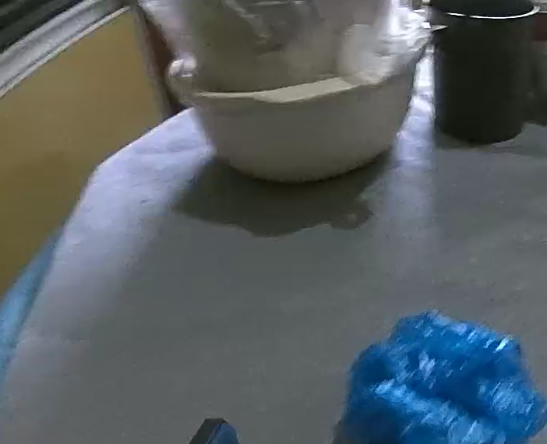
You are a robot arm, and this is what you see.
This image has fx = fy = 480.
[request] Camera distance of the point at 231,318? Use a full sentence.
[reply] The point at 231,318 is at a depth of 25.5 centimetres.
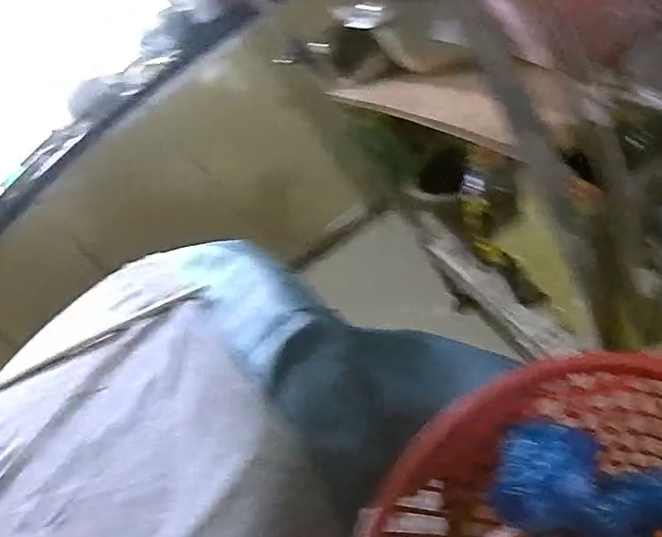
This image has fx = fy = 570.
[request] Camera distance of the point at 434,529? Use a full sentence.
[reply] The point at 434,529 is at a depth of 32.2 centimetres.
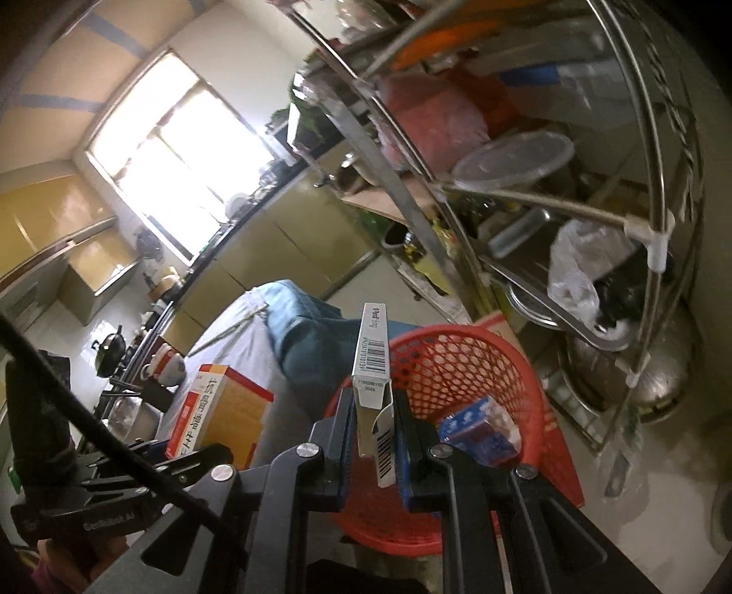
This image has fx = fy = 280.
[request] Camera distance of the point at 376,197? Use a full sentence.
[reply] The point at 376,197 is at a depth of 66.5 centimetres.
